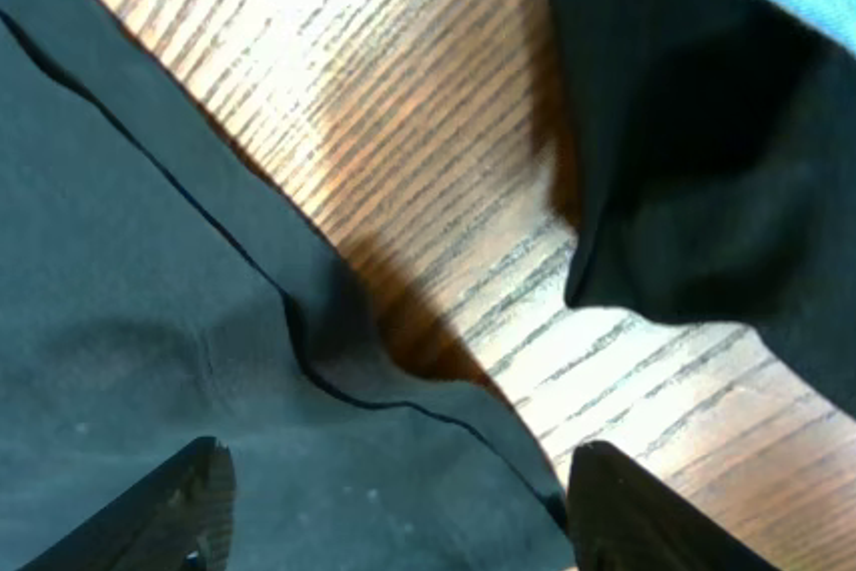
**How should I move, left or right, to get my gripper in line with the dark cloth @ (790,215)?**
right

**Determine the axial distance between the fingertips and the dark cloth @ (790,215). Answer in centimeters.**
1.9

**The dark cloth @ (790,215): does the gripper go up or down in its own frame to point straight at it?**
up

